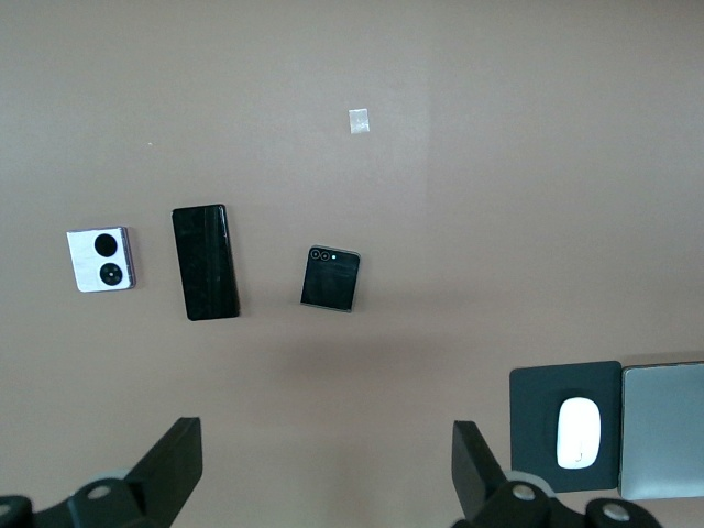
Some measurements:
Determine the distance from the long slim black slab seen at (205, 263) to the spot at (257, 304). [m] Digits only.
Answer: 0.091
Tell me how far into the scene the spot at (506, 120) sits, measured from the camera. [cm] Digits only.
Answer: 55.6
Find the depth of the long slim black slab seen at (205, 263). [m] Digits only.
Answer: 0.580
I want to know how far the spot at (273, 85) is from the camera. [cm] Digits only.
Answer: 55.2
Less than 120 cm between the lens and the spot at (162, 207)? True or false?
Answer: True
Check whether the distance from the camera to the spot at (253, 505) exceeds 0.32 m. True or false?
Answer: True
